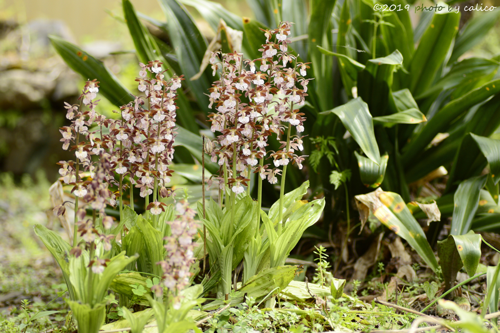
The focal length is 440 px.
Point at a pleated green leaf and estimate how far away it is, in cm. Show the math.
Pixel: (260, 286)
Edges: (203, 310), (296, 269)
Size in pixels = √((296 - 203)² + (310 - 269)²) = 102 px
Real size ≈ 15.7 cm
Depth = focal length · real size / size in pixels = 440 · 15.7 / 102 = 67.7 cm
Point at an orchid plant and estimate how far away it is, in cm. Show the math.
Pixel: (249, 154)
Edges: (225, 296), (267, 30)
Size in pixels = √((267 - 225)² + (296 - 30)²) = 269 px
Real size ≈ 40.8 cm
Depth = focal length · real size / size in pixels = 440 · 40.8 / 269 = 66.7 cm
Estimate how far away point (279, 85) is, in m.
0.649
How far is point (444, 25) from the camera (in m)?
1.007
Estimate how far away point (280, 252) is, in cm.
69.8
